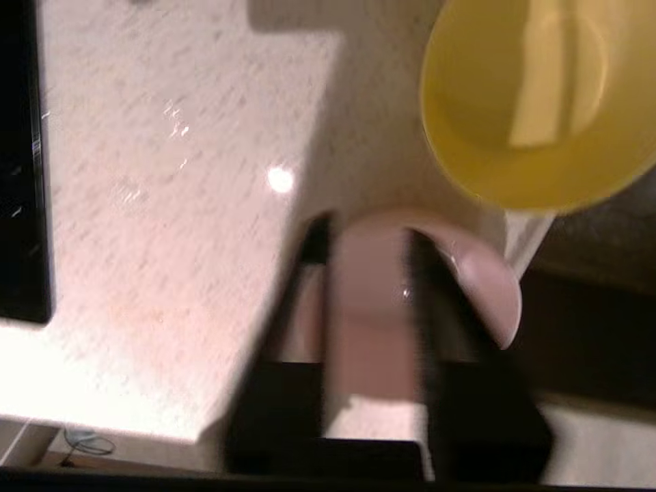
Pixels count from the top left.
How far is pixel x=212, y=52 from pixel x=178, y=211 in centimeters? 8.9 cm.
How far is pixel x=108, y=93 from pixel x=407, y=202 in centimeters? 16.9 cm.
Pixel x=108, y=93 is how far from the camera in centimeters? 22.0 cm.
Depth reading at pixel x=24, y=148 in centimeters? 22.9 cm.
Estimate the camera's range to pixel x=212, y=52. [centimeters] 21.5 cm.
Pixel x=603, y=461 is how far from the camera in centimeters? 38.8 cm.
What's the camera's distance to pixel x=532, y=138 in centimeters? 23.3 cm.
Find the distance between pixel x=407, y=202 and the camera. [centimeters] 26.0 cm.
